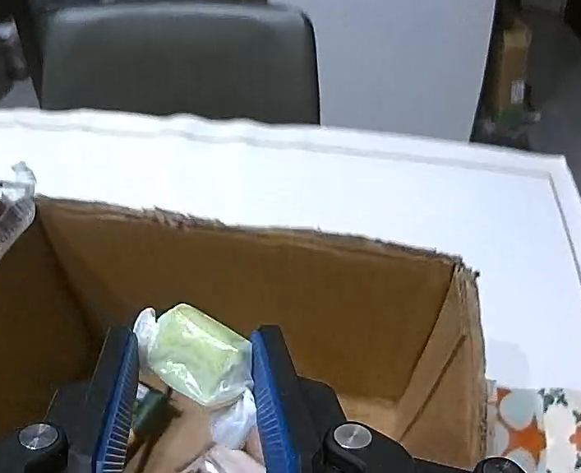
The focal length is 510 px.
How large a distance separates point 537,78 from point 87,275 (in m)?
2.447

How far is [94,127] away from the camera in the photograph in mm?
563

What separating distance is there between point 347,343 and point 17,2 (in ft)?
5.256

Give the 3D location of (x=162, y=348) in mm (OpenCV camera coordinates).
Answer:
(-31, 28, 120)

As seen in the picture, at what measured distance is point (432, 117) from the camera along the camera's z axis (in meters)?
1.382

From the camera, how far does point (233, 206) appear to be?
0.476 m

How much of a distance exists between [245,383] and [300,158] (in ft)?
1.391

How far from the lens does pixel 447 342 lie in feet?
0.779

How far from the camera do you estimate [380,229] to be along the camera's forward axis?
456 millimetres

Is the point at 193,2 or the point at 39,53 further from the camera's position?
the point at 39,53

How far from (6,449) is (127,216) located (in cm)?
18.7

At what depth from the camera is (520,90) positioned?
1.300 meters

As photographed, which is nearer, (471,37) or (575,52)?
(471,37)

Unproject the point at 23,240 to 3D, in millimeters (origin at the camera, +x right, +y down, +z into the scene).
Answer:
(-142, 4, 245)

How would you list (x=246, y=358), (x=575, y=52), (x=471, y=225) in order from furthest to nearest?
(x=575, y=52) > (x=471, y=225) > (x=246, y=358)

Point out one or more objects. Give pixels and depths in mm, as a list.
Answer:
- green wrapped sweet (195,354): 120 mm

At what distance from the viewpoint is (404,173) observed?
0.513m

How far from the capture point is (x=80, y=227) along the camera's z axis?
254mm
